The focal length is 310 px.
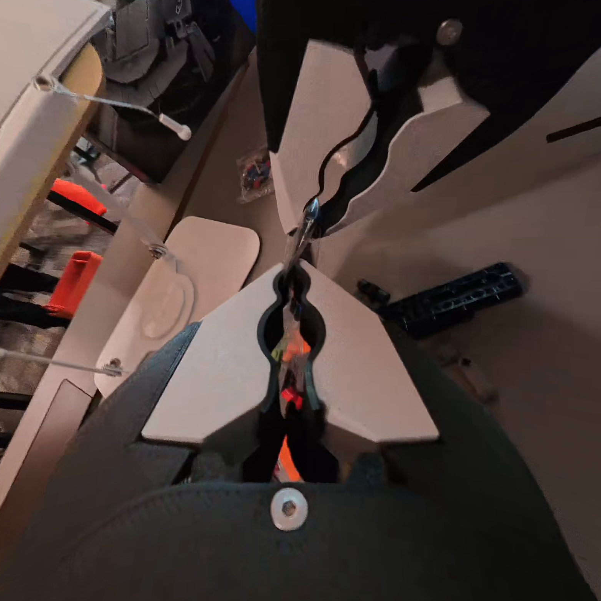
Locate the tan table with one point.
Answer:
[521,445]

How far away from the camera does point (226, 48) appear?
45.2 cm

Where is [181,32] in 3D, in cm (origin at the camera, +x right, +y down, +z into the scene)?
(-16.2, -36.5, 40.7)

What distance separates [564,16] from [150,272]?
39.3 cm

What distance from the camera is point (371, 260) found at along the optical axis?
0.227 metres

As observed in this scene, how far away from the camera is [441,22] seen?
0.252 ft

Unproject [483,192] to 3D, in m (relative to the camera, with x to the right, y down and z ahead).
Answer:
(0.118, -0.071, 0.203)

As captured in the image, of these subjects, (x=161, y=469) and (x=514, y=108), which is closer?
(x=161, y=469)

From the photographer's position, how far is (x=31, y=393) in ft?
7.097

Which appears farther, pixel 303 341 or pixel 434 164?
pixel 303 341

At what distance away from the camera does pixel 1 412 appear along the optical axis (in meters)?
2.139

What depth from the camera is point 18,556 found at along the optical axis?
0.048 meters

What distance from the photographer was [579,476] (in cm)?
13.6

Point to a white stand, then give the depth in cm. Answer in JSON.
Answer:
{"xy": [4, 107], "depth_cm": 19.0}

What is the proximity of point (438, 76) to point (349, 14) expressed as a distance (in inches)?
1.52

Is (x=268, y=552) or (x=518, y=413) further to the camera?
(x=518, y=413)

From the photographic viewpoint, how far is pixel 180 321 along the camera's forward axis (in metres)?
0.305

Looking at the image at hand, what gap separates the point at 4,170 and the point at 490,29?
242mm

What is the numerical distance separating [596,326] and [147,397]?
0.631 feet
